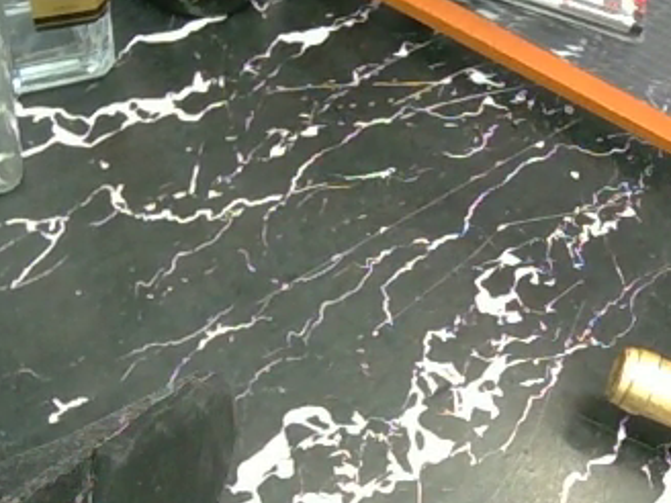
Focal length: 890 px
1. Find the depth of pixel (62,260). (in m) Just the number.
0.427
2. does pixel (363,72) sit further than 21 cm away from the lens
Yes.
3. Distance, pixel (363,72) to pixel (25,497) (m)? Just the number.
0.436
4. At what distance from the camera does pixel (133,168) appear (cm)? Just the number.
45.7
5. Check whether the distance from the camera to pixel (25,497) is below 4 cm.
No.
